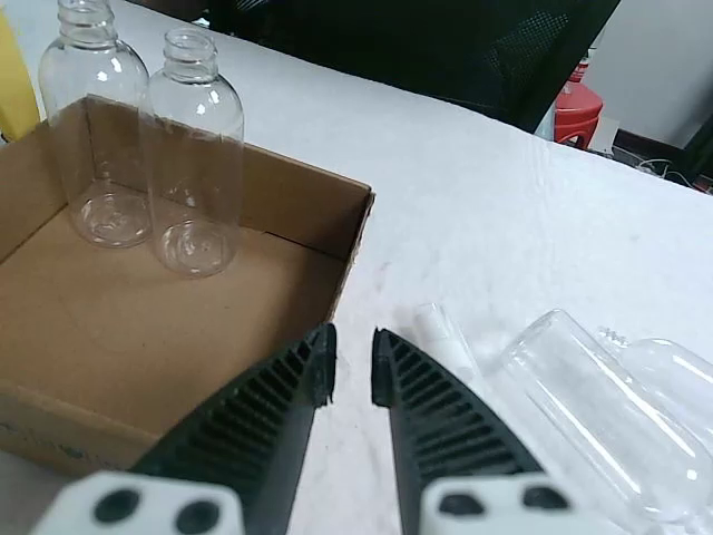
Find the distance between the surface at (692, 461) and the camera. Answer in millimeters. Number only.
248
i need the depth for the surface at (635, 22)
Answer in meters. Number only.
1.905
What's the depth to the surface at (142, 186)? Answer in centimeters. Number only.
25.7
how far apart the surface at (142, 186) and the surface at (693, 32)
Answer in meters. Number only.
2.277
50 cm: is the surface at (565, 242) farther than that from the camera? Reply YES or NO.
NO
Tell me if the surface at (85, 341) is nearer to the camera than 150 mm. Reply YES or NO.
NO
